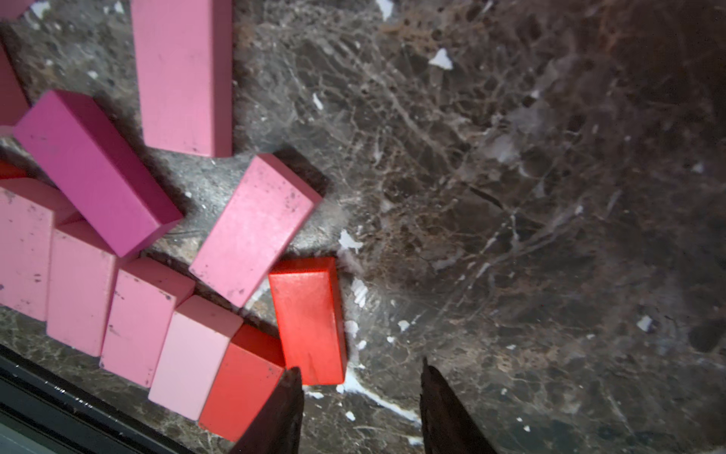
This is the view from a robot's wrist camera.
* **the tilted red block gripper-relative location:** left 24 mm; up 1 mm; forward 28 mm
